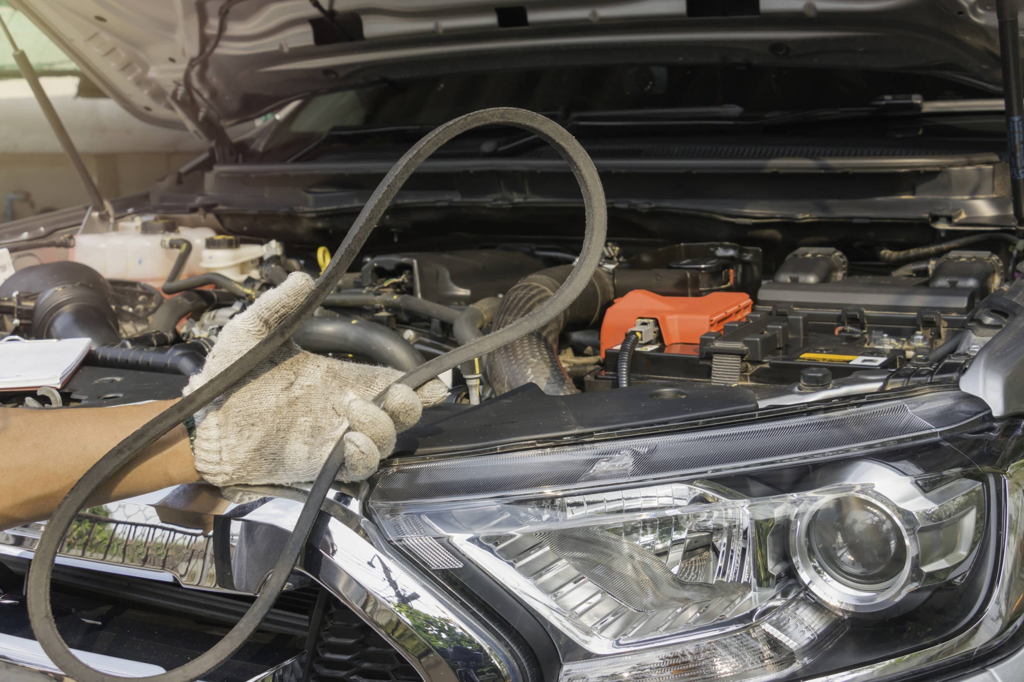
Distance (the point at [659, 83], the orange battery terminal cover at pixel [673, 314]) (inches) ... 19.9
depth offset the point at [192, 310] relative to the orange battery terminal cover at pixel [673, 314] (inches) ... 12.6
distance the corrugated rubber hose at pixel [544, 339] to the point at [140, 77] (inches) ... 34.2
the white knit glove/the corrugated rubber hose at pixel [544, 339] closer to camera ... white knit glove
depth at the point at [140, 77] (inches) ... 64.7
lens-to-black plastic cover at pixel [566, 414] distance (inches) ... 34.4
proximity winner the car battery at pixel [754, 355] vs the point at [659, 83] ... car battery at pixel [754, 355]
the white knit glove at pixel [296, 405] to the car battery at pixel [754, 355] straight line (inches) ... 16.2
